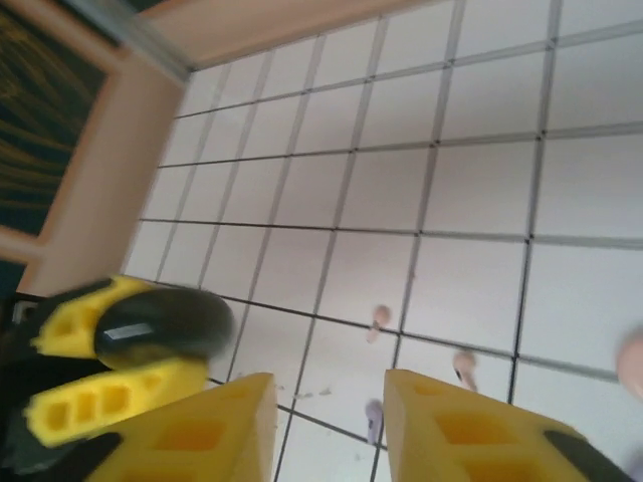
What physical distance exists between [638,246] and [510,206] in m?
0.097

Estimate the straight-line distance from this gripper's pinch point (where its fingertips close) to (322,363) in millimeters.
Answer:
326

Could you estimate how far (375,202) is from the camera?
43.4 centimetres

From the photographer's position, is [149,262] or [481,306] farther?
[149,262]

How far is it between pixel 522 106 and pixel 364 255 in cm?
21.1

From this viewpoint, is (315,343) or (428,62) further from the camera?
(428,62)

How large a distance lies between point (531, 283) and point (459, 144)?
0.519ft

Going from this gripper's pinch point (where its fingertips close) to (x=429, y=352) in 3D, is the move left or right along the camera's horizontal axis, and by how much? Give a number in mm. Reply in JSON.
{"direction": "right", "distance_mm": 94}

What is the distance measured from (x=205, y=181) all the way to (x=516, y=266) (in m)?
0.461

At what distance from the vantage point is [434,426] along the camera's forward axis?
0.065 m

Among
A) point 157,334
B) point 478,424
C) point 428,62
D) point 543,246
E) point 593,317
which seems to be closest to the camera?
point 478,424

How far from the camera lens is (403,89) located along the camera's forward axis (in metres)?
0.462

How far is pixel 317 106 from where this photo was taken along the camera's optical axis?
1.745ft

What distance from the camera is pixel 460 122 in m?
0.409

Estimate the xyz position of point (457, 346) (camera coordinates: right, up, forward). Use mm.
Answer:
(118, -88, 342)

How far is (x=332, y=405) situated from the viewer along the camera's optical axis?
1.267 ft

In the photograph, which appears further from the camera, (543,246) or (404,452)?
(543,246)

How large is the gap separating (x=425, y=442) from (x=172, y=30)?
825 mm

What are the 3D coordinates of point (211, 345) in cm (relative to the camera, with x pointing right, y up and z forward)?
(-3.9, -3.6, 14.2)

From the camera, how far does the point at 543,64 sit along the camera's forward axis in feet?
1.247

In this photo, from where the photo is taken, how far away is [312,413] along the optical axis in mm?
395

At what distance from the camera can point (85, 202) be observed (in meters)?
0.673

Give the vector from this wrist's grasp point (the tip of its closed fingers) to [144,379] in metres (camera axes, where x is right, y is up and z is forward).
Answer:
(-0.066, -0.014, 0.048)

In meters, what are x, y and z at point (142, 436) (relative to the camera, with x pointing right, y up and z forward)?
(-0.029, -0.031, 0.063)

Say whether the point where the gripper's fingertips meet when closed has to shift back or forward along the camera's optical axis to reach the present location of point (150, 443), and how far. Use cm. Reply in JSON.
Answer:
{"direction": "back", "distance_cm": 3.1}

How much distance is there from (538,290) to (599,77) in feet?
0.656

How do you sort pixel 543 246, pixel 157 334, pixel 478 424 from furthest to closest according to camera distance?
pixel 543 246 → pixel 157 334 → pixel 478 424
